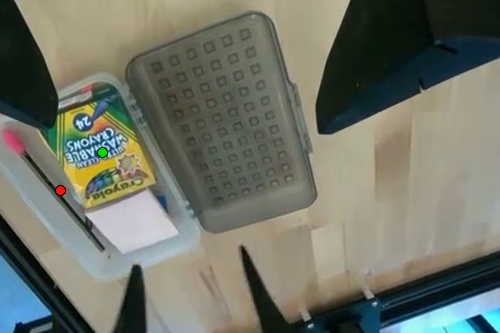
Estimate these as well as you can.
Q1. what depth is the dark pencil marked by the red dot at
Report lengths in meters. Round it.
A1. Approximately 0.39 m

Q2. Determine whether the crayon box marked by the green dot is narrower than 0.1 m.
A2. Yes

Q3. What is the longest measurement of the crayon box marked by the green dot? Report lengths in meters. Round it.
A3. Approximately 0.11 m

